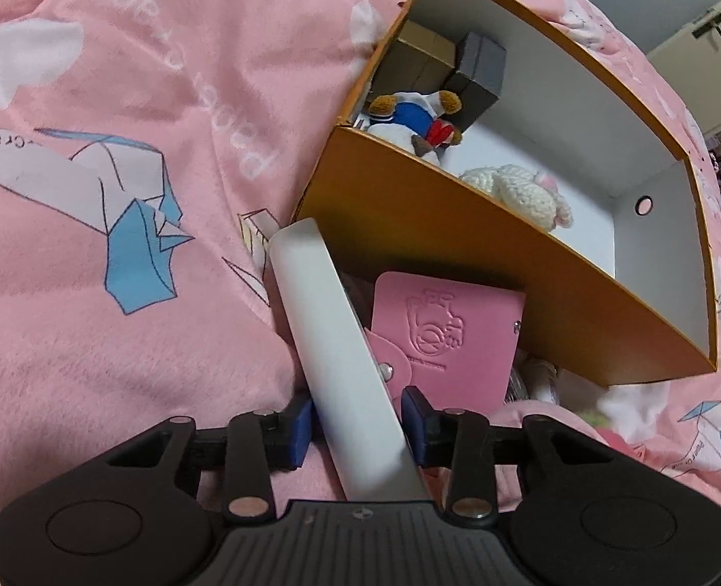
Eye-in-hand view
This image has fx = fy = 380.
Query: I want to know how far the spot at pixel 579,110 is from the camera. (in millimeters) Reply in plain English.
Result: The depth of the spot at pixel 579,110 is 275 mm.
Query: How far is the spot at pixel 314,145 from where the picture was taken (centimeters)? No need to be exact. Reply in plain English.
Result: The distance from the camera to the spot at pixel 314,145 is 22 cm.
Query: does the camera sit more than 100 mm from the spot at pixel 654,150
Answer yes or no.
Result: Yes.
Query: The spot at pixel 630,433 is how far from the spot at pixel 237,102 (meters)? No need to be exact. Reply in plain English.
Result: The distance from the spot at pixel 237,102 to the spot at pixel 630,433 is 0.41 m.
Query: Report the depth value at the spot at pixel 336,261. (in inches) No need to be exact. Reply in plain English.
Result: The range from the camera to the spot at pixel 336,261 is 9 in.
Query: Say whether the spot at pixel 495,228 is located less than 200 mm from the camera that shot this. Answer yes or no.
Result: Yes.
